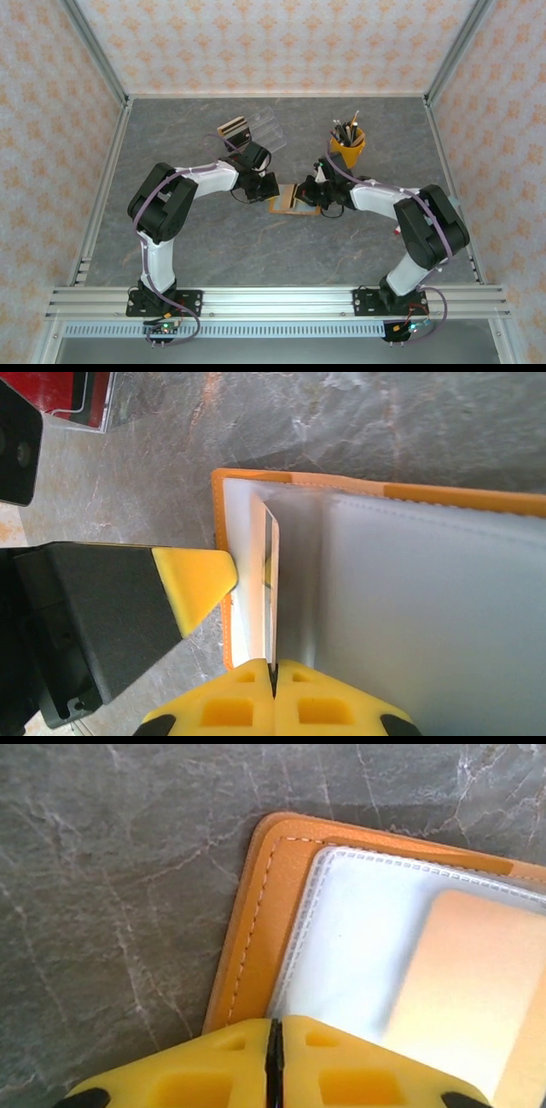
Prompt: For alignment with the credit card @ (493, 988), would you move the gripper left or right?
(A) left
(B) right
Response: (B) right

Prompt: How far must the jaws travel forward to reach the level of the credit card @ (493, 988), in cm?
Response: 0.9 cm

